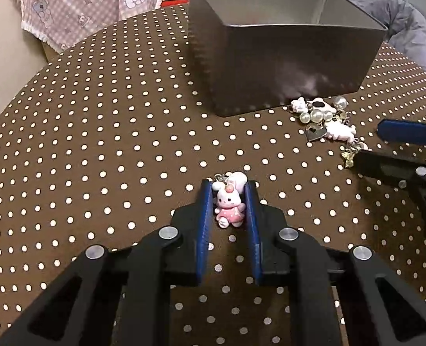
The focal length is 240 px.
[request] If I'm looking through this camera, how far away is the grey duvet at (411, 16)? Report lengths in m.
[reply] 0.560 m
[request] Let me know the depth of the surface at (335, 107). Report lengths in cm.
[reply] 16.8 cm
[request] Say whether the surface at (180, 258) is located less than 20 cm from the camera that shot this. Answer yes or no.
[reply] Yes
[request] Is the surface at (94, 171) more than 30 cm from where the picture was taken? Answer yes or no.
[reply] No
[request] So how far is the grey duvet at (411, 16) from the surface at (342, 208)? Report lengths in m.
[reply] 1.042 m
